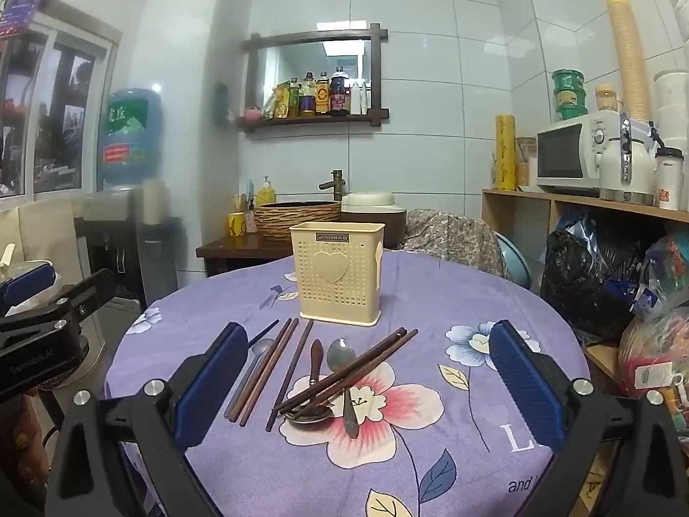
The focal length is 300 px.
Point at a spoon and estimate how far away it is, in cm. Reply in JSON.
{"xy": [342, 355], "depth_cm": 36.0}
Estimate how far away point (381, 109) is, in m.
1.379
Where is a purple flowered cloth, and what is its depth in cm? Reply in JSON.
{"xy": [445, 459], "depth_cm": 19.9}
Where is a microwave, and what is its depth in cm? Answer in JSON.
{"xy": [570, 147], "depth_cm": 83.9}
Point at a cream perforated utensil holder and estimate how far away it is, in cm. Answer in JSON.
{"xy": [336, 256], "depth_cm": 45.1}
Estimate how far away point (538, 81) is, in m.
1.105
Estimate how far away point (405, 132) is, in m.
1.442
